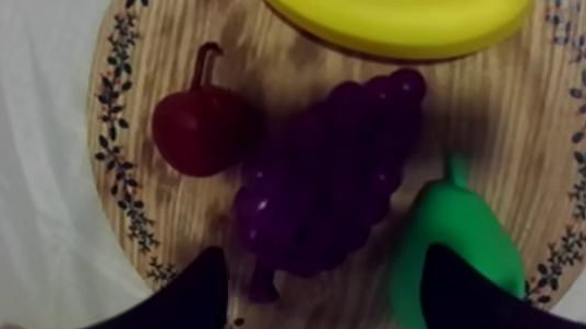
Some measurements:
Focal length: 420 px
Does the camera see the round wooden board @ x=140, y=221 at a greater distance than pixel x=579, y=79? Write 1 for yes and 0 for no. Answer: 1
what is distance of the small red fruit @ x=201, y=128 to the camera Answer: 20.4 centimeters
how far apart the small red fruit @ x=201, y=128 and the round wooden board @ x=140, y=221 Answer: 10.3 centimeters
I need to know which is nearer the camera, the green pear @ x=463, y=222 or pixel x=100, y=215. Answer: The green pear @ x=463, y=222
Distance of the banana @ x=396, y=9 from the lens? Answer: 18.6 centimeters
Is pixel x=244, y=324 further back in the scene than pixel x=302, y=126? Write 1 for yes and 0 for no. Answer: 1
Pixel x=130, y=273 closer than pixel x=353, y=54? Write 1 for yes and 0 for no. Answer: 0
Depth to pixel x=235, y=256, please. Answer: 26.1 centimeters
